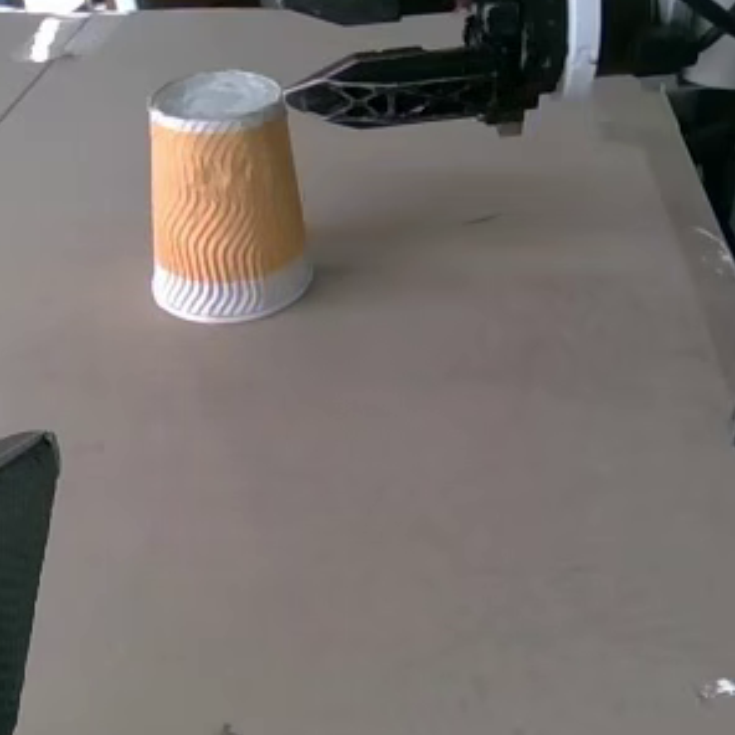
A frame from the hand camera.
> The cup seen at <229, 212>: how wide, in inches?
2.2
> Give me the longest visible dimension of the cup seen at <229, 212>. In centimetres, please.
9.9
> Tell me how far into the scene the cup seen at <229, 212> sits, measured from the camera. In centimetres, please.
37.8
